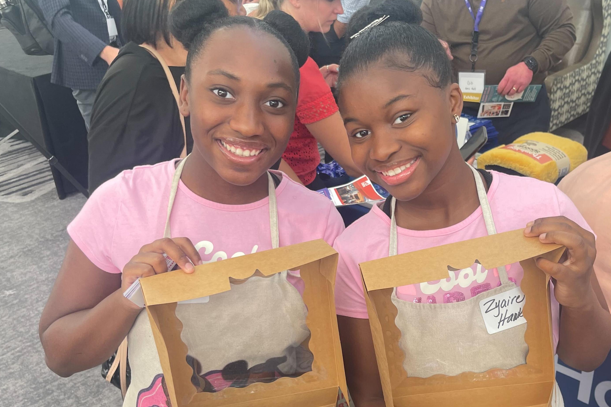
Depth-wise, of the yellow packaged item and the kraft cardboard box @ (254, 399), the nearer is the kraft cardboard box.
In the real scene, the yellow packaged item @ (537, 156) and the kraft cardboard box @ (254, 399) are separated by 35 inches, point to point.
